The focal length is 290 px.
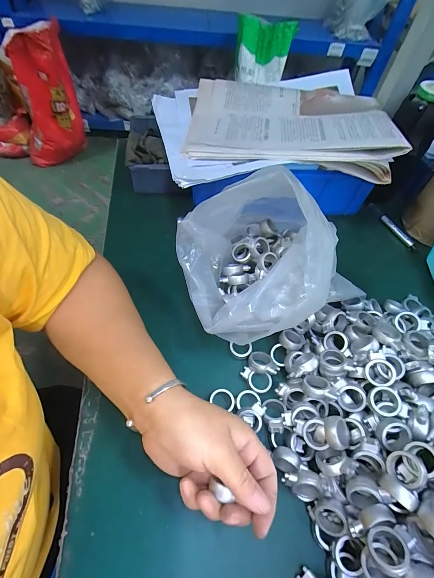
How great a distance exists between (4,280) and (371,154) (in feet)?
1.338

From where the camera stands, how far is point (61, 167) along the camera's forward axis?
192.8 centimetres

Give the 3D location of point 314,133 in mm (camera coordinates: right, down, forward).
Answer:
(130, -209, 385)

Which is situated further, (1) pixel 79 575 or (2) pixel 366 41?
(2) pixel 366 41

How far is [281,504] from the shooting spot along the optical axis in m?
0.258

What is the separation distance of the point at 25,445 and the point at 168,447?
0.347 feet

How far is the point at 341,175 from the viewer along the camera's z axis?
407 mm

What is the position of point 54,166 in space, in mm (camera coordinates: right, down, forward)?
(-1093, -827, 1939)

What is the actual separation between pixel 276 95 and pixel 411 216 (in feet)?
0.937

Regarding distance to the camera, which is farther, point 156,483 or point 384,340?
point 384,340

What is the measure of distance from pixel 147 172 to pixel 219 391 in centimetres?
33.4

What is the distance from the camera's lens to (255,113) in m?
0.428

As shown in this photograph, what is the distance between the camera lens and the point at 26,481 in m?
0.215

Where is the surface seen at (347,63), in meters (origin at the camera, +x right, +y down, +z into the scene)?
(0.643, -1.111, 1.417)

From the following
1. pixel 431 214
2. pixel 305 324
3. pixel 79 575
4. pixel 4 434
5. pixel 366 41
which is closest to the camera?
pixel 4 434

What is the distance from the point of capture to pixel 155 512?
0.246m

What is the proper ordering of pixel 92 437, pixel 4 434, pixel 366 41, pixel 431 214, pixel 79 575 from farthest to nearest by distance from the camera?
1. pixel 366 41
2. pixel 431 214
3. pixel 92 437
4. pixel 79 575
5. pixel 4 434

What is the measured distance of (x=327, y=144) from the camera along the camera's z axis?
366 mm

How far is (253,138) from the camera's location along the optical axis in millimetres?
388

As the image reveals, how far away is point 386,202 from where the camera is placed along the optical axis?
0.522 m

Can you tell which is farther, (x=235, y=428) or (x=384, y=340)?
(x=384, y=340)

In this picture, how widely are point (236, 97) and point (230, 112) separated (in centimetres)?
3.0

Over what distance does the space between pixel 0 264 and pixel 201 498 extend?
0.217m
